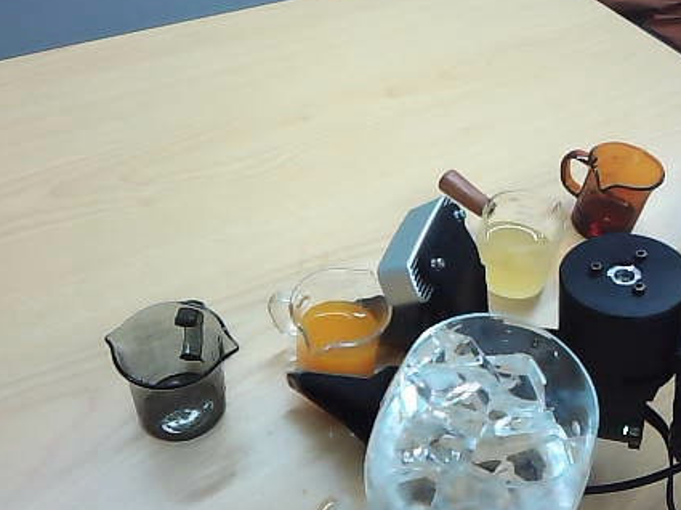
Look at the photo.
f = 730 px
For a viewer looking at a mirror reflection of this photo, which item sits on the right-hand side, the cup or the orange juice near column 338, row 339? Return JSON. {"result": "the orange juice"}
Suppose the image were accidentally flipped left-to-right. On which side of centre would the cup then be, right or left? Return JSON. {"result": "left"}
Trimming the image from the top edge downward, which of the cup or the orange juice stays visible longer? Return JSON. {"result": "the orange juice"}
